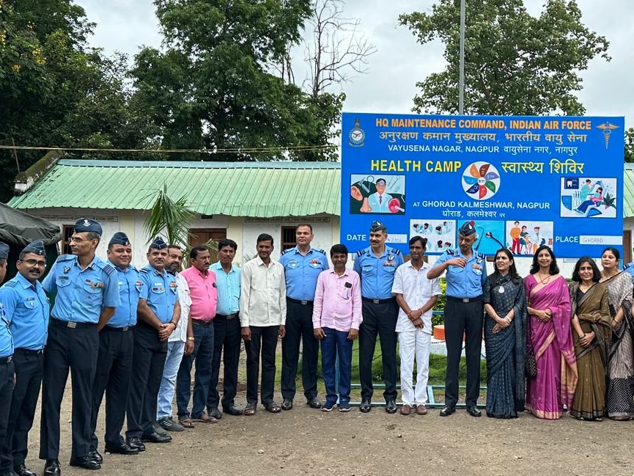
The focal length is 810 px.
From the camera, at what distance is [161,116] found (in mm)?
23823

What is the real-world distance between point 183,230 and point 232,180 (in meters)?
7.69

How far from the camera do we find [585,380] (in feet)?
23.5

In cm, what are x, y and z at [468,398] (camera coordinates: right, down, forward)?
(142, 150, 754)

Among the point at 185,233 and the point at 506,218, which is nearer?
the point at 506,218

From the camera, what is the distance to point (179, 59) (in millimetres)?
23150

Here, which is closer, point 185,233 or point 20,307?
point 20,307

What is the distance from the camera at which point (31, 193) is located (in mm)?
18931

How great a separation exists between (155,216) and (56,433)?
564cm

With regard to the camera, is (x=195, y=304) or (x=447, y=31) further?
(x=447, y=31)

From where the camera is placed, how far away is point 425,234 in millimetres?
8687

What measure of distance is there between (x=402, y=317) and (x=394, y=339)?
23 centimetres

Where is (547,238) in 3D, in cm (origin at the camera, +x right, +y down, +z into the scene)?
(248, 1, 853)

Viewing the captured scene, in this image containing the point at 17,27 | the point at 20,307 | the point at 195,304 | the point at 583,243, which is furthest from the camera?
the point at 17,27

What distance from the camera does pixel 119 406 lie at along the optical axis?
604 centimetres

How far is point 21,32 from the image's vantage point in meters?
24.0

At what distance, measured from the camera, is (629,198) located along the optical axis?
57.6ft

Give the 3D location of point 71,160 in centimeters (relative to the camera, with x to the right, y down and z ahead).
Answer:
(-594, -191, 2021)

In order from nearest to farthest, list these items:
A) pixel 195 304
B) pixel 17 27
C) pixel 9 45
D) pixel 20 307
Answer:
pixel 20 307, pixel 195 304, pixel 9 45, pixel 17 27

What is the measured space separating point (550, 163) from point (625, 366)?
8.03 ft

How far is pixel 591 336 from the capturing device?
278 inches

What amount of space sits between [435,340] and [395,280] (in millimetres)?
3381

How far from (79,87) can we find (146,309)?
20744mm
